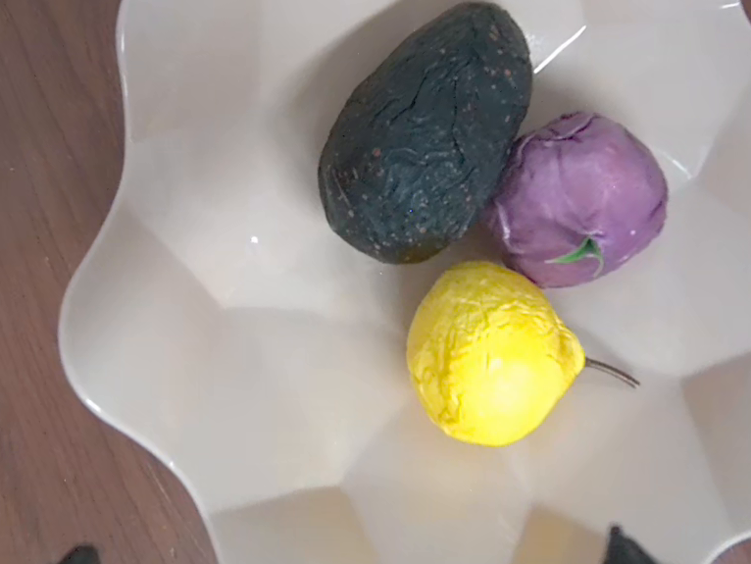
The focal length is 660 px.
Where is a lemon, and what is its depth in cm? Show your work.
Location: (492, 350)
Edge pixels: (434, 422), (537, 288)
Size in the image = sqrt((537 - 434)^2 + (422 - 288)^2) = 169 px
Physical size ≈ 5.2 cm
Distance from the camera = focal length * physical size / size in the image = 660 * 5.2 / 169 = 20.3 cm
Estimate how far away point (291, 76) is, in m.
0.233
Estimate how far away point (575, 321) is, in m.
0.237
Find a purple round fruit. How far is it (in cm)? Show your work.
Location: (577, 211)
Edge pixels: (498, 241), (652, 157)
Size in the image = sqrt((652 - 498)^2 + (241 - 157)^2) = 175 px
Physical size ≈ 5.5 cm
Distance from the camera = focal length * physical size / size in the image = 660 * 5.5 / 175 = 20.7 cm
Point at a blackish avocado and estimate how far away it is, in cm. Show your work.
Location: (414, 154)
Edge pixels: (354, 246), (508, 15)
Size in the image = sqrt((508 - 354)^2 + (246 - 15)^2) = 278 px
Physical size ≈ 8.6 cm
Distance from the camera = focal length * physical size / size in the image = 660 * 8.6 / 278 = 20.4 cm
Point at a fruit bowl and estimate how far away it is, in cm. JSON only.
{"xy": [401, 542], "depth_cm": 21.3}
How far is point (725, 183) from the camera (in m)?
0.237
